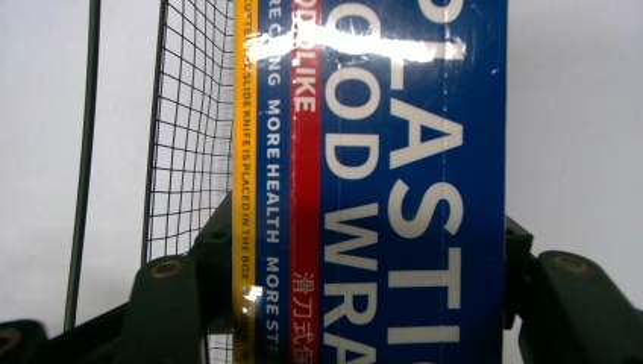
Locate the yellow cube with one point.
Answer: yellow cube not visible
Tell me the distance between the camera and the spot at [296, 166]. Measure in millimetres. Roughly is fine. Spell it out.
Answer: sixty-five millimetres
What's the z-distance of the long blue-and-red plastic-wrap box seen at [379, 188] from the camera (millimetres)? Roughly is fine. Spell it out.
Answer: sixty-five millimetres
